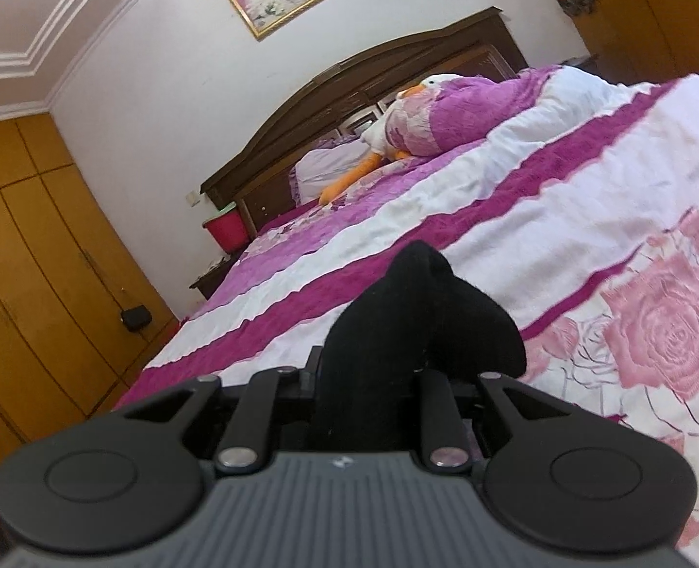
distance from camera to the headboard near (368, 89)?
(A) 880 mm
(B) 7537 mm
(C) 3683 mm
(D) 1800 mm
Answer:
(D)
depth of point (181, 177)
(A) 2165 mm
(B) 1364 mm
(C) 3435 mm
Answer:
(A)
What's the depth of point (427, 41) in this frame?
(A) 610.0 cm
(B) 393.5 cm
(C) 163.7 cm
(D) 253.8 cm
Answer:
(C)
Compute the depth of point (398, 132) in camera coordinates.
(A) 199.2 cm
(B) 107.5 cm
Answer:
(B)
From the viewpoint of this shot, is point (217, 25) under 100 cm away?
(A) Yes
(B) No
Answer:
(B)
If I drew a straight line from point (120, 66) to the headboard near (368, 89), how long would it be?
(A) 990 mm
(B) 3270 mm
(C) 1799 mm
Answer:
(C)
